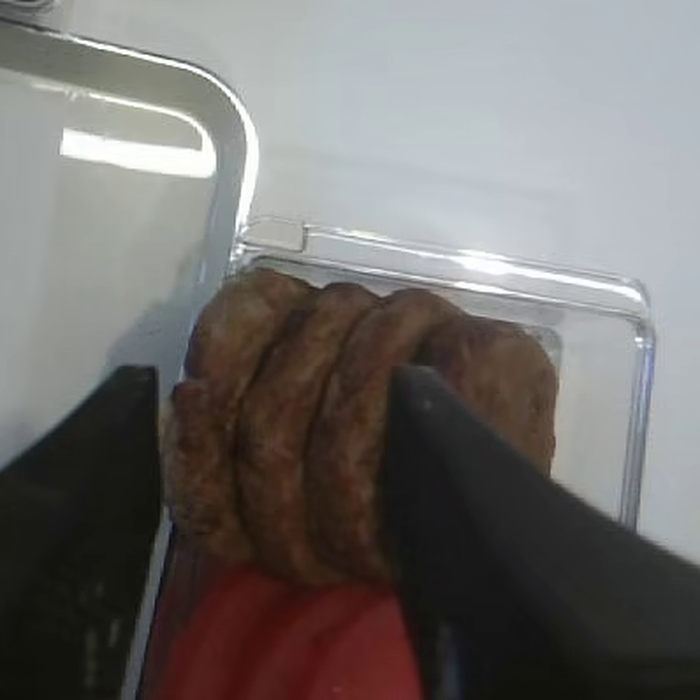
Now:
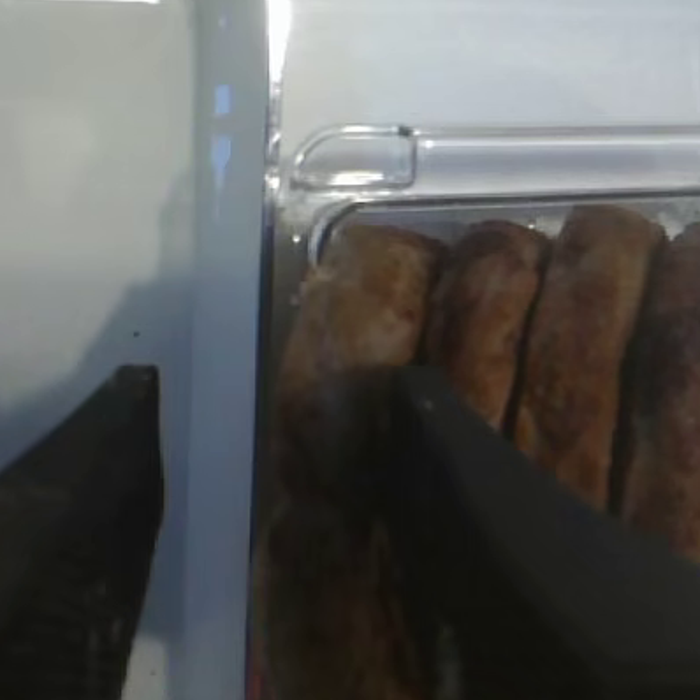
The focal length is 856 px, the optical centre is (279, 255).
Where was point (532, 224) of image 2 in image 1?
[371, 287]
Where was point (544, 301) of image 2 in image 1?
[358, 321]
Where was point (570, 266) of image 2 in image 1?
[382, 309]
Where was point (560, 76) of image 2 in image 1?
[448, 231]
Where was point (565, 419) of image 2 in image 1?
[352, 381]
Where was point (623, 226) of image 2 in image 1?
[424, 297]
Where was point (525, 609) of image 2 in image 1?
on the gripper
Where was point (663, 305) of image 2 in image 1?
[433, 340]
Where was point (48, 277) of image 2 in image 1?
[109, 288]
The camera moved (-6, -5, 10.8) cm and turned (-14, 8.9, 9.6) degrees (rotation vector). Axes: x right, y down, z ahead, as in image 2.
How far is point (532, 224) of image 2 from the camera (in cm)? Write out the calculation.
Same point in image 1: (371, 287)
Lens distortion: small
Without the rotation = (371, 287) rotated by (14, -8.9, -9.6) degrees = (224, 71)
Shift in x = 224 - 532 = -308 px
Pixels from centre = 224 - 279 = -55 px
Depth = (focal length * move right - pixels from centre * move ahead) / shift = (856 * (-6) - (-55) * 10.8) / (-308) = (-5136 - (-594)) / (-308) = -4542 / (-308) = 14.7 cm
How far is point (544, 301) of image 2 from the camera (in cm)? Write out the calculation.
Same point in image 1: (358, 321)
Lens distortion: small
Without the rotation = (358, 321) rotated by (14, -8.9, -9.6) degrees = (217, 108)
Shift in x = 217 - 544 = -327 px
Pixels from centre = 217 - 279 = -62 px
Depth = (focal length * move right - pixels from centre * move ahead) / shift = (856 * (-6) - (-62) * 10.8) / (-327) = (-5136 - (-669.6)) / (-327) = -4466.4 / (-327) = 13.7 cm
